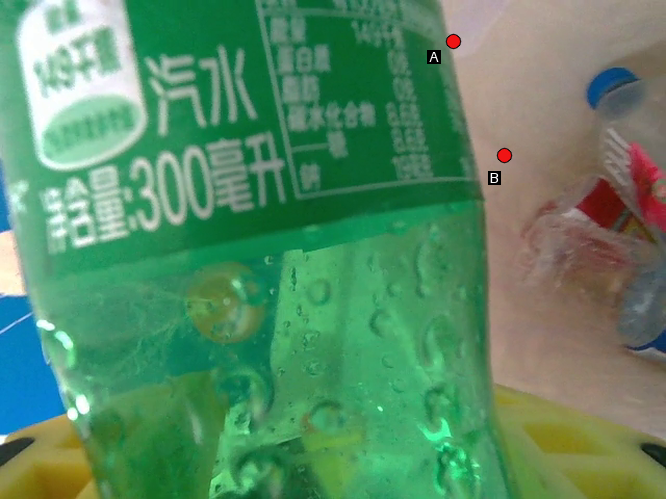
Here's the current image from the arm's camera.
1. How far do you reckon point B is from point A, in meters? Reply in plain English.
The 3D distance between point B and point A comes to 0.091 m.
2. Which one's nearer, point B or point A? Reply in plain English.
For point B versus point A, closer to the camera is point A.
